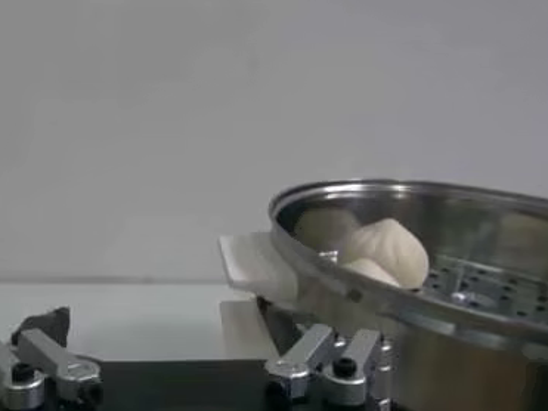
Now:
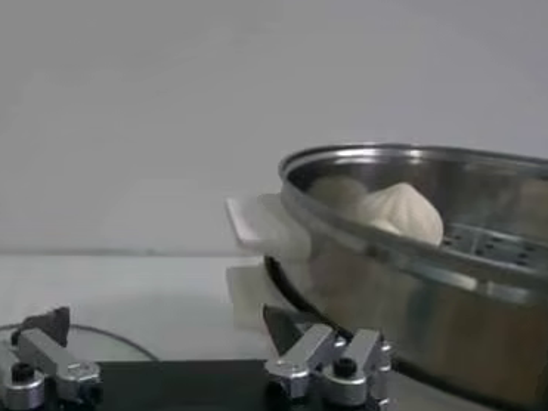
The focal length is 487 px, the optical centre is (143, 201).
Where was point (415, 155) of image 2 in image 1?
[401, 190]
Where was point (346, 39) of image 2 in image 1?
[336, 72]
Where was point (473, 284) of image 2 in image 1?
[451, 329]
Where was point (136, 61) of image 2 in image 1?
[134, 95]
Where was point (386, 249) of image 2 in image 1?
[366, 293]
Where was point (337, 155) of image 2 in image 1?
[326, 191]
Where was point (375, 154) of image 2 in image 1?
[362, 189]
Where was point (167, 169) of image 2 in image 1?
[165, 198]
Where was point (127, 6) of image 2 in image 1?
[125, 43]
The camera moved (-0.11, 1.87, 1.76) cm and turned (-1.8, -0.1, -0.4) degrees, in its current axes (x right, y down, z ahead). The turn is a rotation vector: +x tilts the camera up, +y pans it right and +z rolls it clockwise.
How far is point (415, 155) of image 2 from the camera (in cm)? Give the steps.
Same point in image 1: (401, 190)
Lens distortion: small
Without the rotation = (401, 190) rotated by (1.8, 0.1, 0.4) degrees = (403, 176)
Disparity in y = 176 − 155 = 21 px
Pixels from centre = 176 − 201 = -25 px
Depth = (focal length × move down − pixels from centre × move ahead) ÷ disparity = (487 × 1.87 − (-25) × 1.76) ÷ 21 = (910.69 − (-44)) ÷ 21 = 954.69 ÷ 21 = 45.5 cm
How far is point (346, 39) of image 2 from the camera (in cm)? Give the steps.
Same point in image 1: (336, 72)
Lens distortion: small
Without the rotation = (336, 72) rotated by (1.8, 0.1, 0.4) degrees = (340, 57)
Disparity in y = 57 − 39 = 18 px
Pixels from centre = 57 − 201 = -144 px
Depth = (focal length × move down − pixels from centre × move ahead) ÷ disparity = (487 × 1.87 − (-144) × 1.76) ÷ 18 = (910.69 − (-253.44)) ÷ 18 = 1164.13 ÷ 18 = 64.7 cm
